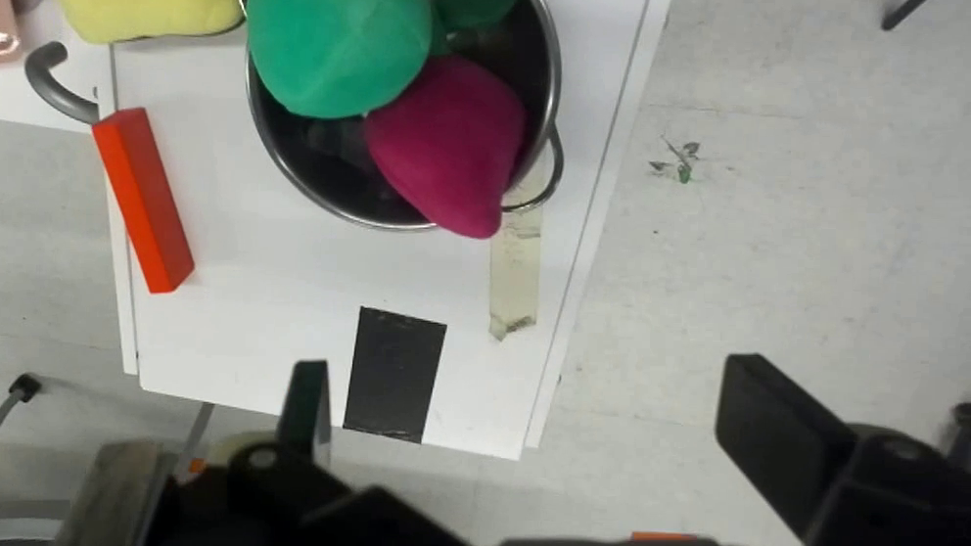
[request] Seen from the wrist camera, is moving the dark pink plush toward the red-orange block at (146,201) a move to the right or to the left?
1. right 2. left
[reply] 2
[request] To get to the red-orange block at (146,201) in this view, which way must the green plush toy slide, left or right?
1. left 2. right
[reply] 1
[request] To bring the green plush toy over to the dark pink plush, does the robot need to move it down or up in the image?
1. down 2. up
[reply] 1
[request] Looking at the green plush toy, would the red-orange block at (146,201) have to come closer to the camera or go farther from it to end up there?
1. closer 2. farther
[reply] 1
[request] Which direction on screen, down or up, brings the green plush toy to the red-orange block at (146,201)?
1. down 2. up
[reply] 1
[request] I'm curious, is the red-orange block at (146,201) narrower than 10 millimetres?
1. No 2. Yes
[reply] 1
